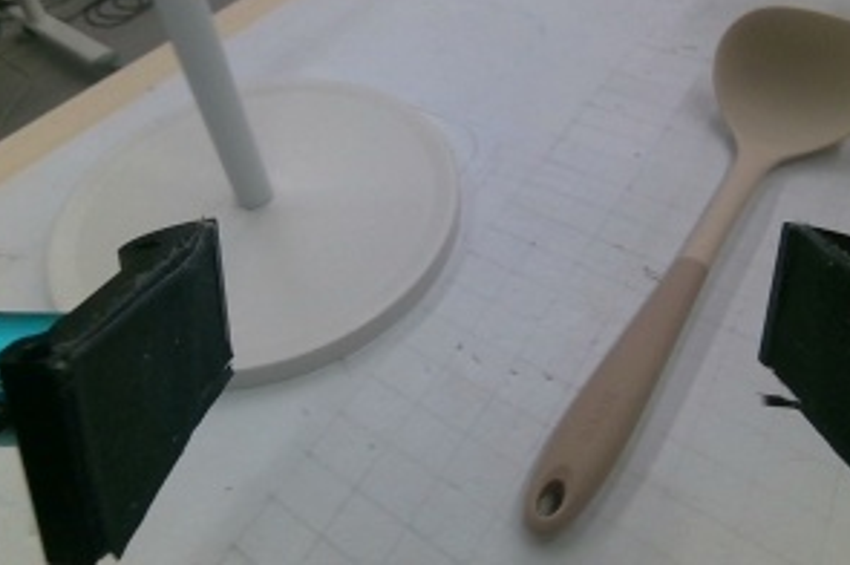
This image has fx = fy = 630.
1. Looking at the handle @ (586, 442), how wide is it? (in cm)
I'd estimate 2.3 centimetres.
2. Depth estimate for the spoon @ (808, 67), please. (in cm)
It's roughly 33.7 centimetres from the lens.
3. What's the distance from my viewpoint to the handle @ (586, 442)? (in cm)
Maybe 22.0 centimetres.
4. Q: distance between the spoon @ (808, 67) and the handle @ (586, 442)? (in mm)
roughly 248 millimetres
